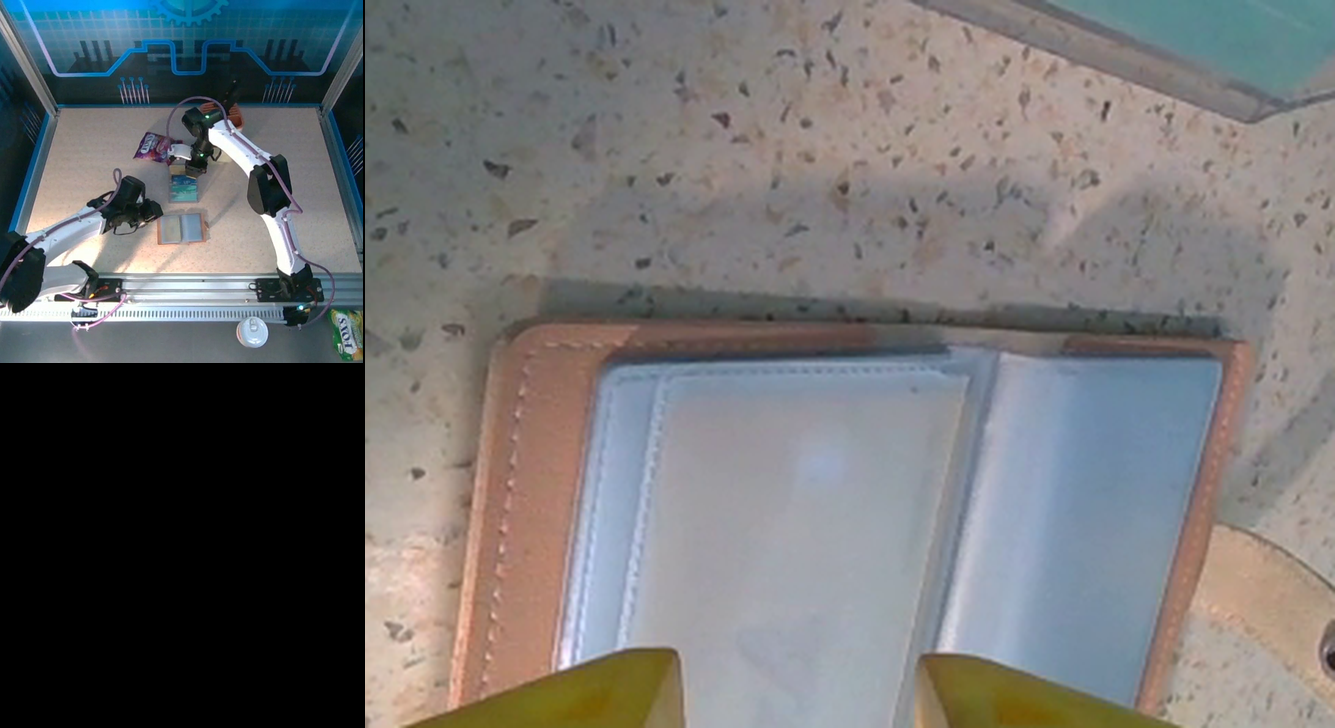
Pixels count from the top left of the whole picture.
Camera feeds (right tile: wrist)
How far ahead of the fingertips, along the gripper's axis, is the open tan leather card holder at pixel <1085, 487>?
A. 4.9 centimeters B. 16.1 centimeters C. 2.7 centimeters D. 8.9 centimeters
D. 8.9 centimeters
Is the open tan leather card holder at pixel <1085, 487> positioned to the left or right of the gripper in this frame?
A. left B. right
B. right
